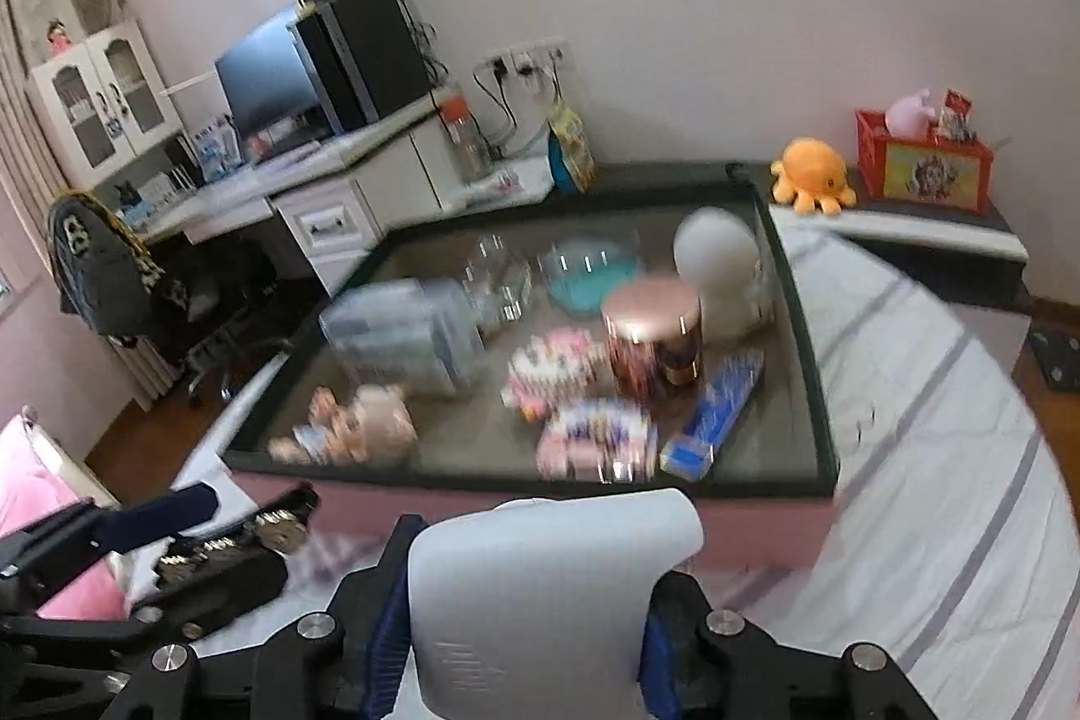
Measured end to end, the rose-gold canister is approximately 5.9 centimetres.
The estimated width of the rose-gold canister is 4.2 centimetres.
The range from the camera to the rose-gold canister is 21.2 centimetres.
